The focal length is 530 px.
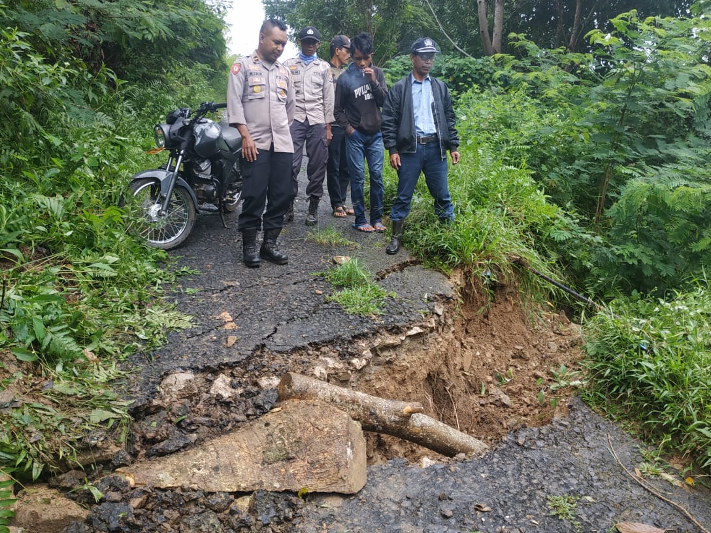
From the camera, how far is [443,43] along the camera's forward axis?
56.5 feet

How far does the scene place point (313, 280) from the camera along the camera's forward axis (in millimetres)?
4344

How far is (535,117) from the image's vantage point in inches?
320

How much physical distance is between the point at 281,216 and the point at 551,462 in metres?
2.80

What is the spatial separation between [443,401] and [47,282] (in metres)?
2.86

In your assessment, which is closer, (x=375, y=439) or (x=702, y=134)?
(x=375, y=439)

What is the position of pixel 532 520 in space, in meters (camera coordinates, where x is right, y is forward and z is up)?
(0.88, 2.63, -1.26)

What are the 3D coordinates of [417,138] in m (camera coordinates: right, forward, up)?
(0.55, 4.74, 1.15)

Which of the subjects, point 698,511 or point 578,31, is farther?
point 578,31

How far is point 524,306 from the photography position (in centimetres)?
487

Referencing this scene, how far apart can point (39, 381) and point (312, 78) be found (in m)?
3.92

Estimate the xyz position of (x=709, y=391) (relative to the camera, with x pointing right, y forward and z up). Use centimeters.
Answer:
(223, 334, -79)

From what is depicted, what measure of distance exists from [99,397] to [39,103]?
2759 millimetres

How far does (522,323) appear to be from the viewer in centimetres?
475

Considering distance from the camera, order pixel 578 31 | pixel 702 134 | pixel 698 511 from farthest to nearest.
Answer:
1. pixel 578 31
2. pixel 702 134
3. pixel 698 511

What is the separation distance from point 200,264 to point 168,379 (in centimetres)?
166

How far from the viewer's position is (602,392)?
3791 mm

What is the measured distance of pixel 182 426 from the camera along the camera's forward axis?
9.18 feet

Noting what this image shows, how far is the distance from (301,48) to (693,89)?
152 inches

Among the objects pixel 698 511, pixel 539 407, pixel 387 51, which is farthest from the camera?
pixel 387 51

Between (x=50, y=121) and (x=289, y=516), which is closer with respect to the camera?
(x=289, y=516)

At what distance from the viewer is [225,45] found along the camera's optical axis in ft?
55.6

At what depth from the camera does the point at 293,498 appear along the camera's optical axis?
8.46 ft
